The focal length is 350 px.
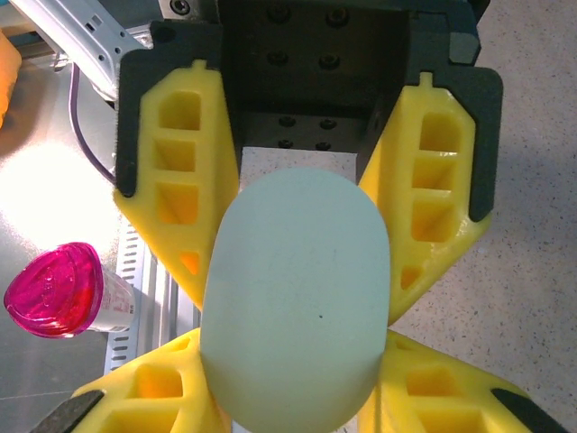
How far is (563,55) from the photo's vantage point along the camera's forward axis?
0.501m

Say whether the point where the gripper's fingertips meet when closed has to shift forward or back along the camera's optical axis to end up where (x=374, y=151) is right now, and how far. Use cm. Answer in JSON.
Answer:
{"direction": "forward", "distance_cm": 2.2}

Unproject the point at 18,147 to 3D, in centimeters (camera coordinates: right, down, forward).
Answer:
(-46.7, -12.5, 60.1)

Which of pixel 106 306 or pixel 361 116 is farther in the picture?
pixel 106 306

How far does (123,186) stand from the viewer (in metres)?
0.087

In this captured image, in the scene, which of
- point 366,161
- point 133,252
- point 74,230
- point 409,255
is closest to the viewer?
point 409,255

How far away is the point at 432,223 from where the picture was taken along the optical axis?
0.094 meters

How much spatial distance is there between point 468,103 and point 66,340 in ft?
1.698

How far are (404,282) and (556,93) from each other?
0.546 m

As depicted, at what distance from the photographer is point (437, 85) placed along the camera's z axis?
91 mm

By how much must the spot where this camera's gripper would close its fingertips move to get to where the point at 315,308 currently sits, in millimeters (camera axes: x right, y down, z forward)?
(4, -16, -19)

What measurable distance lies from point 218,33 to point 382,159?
0.188 ft

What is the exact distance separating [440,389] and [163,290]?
16.86 inches

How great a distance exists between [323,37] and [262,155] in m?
0.409

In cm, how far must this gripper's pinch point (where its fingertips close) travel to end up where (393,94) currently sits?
7.6

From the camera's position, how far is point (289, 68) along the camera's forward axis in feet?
0.380

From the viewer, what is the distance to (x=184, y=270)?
0.087 metres

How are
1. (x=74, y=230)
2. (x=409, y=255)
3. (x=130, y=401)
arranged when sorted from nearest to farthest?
(x=130, y=401)
(x=409, y=255)
(x=74, y=230)

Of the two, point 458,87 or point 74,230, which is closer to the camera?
point 458,87

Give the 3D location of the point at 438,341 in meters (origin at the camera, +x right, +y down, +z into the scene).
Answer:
(0.158, 0.129, 0.373)

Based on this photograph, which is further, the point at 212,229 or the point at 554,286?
the point at 554,286

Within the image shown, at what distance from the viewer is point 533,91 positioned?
484 mm

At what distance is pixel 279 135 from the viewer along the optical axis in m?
0.144

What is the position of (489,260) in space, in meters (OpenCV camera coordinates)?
(0.227, 0.046, 0.400)

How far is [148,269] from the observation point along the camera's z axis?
461 mm

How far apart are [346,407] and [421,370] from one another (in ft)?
0.057

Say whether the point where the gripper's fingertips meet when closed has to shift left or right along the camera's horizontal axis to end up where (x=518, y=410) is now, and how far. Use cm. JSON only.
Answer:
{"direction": "right", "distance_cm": 3.5}
